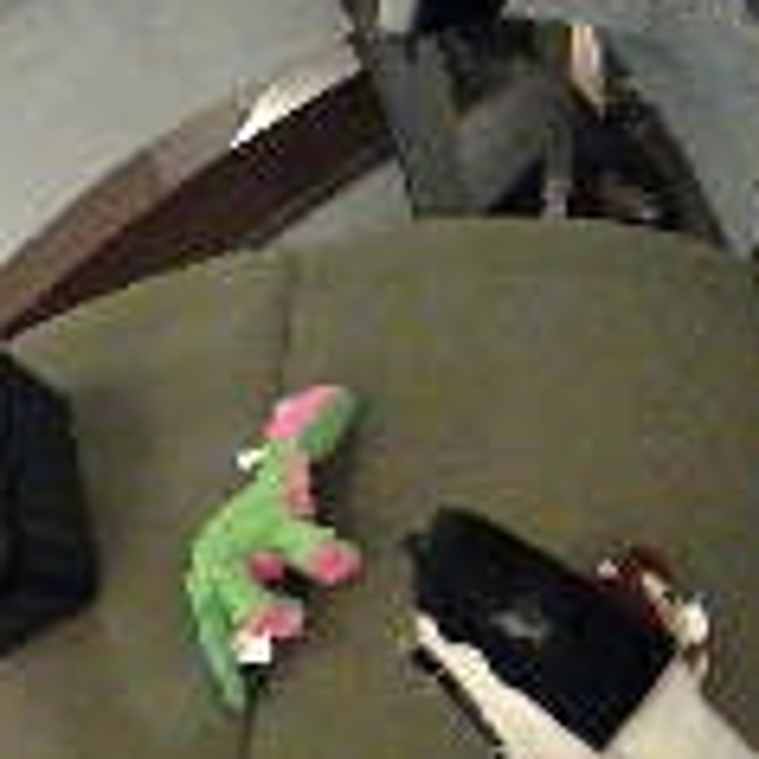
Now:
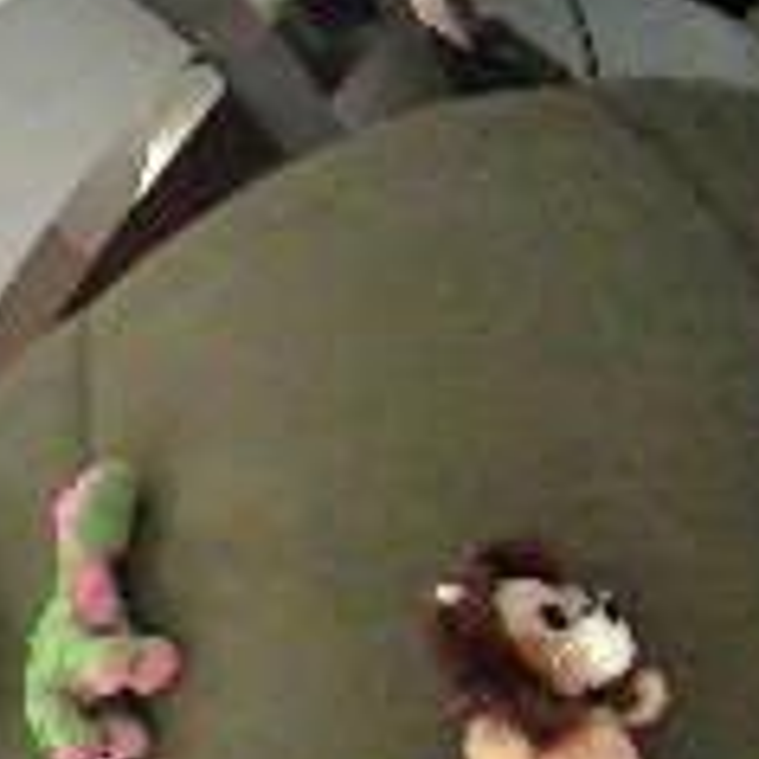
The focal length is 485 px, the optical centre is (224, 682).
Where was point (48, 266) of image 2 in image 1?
[132, 185]
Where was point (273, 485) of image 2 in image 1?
[465, 457]
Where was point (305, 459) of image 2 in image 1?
[495, 448]
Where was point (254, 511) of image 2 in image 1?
[445, 470]
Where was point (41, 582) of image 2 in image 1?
[205, 467]
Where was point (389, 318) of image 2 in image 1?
[575, 374]
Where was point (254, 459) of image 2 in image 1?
[453, 432]
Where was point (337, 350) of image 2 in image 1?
[533, 380]
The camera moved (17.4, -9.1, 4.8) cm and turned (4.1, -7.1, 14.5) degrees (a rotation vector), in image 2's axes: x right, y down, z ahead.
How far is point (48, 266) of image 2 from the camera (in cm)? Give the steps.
Match in image 1: (132, 185)
Lens distortion: too large to triangulate
Depth by eye ≈ 310.9 cm
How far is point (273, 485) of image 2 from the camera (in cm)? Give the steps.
Match in image 1: (465, 457)
Lens distortion: too large to triangulate
Depth by eye ≈ 32.5 cm
